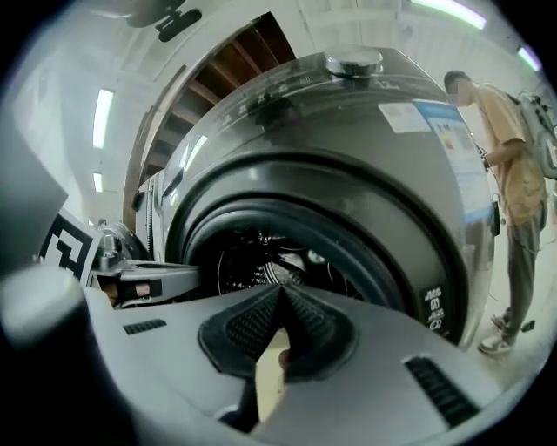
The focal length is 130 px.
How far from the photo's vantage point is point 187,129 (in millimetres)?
1042

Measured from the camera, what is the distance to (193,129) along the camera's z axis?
7.91 inches

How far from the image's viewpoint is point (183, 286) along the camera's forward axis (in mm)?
119
